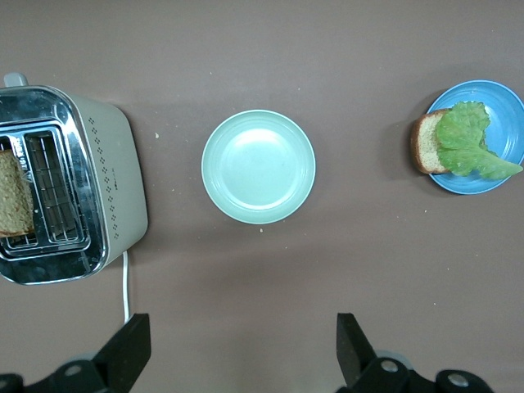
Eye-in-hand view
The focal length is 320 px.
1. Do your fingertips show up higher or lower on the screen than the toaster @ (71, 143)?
Lower.
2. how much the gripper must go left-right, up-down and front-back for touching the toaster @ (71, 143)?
Left 22.6 centimeters; up 11.1 centimeters; forward 23.0 centimeters.
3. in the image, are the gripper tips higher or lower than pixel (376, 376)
Higher.
